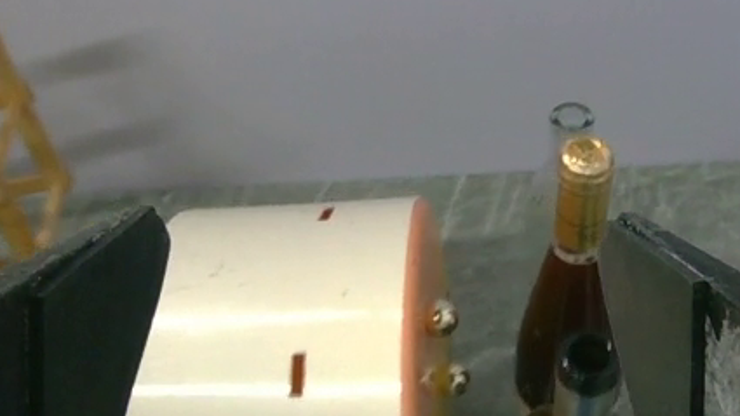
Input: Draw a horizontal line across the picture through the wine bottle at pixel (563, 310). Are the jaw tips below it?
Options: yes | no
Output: no
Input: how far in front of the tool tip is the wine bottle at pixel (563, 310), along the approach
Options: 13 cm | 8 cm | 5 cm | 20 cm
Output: 13 cm
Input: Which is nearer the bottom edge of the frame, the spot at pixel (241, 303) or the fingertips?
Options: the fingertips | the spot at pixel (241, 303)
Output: the spot at pixel (241, 303)
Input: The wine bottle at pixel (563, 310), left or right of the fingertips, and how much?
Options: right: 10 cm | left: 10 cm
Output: right: 10 cm
